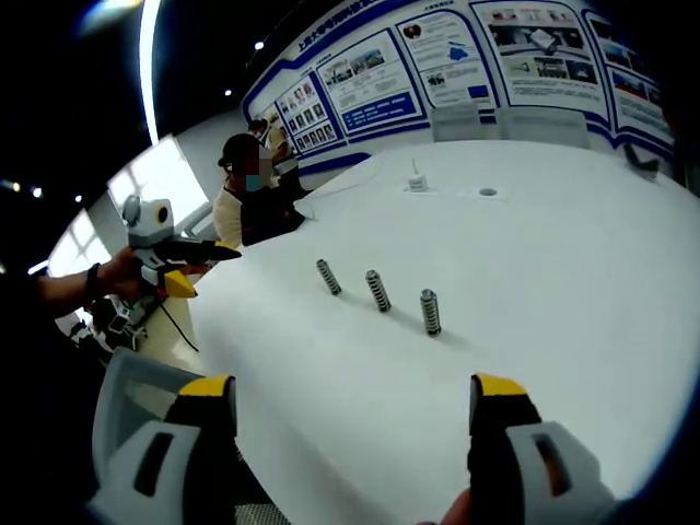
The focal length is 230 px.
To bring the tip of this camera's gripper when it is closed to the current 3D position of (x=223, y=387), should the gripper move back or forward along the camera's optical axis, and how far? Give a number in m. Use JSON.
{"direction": "back", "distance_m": 0.043}

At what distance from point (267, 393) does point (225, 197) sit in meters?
0.851

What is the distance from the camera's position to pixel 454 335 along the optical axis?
0.211 meters

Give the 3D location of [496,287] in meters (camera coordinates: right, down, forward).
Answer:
(0.166, 0.019, 0.232)

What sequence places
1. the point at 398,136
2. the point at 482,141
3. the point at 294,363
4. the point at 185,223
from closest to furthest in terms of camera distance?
the point at 294,363
the point at 482,141
the point at 398,136
the point at 185,223

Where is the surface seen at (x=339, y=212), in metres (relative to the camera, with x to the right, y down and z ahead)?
(-0.038, -0.152, 0.587)

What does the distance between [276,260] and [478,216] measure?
429mm

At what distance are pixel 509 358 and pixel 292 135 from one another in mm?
3949

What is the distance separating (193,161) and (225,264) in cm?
426.1

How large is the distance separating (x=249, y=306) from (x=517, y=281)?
428 millimetres

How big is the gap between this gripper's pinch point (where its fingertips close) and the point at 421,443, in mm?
94

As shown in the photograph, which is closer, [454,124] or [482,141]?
[482,141]

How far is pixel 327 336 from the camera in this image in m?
0.274

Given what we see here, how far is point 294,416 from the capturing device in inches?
7.83

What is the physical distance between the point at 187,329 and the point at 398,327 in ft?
8.599

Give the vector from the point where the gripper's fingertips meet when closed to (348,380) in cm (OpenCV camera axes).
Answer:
(-1.0, 5.0, 9.1)

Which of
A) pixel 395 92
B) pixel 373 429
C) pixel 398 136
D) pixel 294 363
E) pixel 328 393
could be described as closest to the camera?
pixel 373 429

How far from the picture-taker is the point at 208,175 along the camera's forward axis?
351.4 cm

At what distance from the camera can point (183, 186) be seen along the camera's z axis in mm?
3225

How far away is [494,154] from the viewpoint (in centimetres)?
57.5

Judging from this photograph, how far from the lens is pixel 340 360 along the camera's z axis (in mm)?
240

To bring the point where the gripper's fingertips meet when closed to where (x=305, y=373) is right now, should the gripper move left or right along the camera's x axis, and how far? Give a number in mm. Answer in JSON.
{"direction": "left", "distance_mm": 59}

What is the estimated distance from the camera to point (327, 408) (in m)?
0.197

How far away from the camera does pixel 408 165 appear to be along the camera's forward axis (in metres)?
0.728

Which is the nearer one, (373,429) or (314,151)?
(373,429)

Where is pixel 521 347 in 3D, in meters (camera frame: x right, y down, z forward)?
(0.158, 0.072, 0.166)

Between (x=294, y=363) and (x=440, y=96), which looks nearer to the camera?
(x=294, y=363)
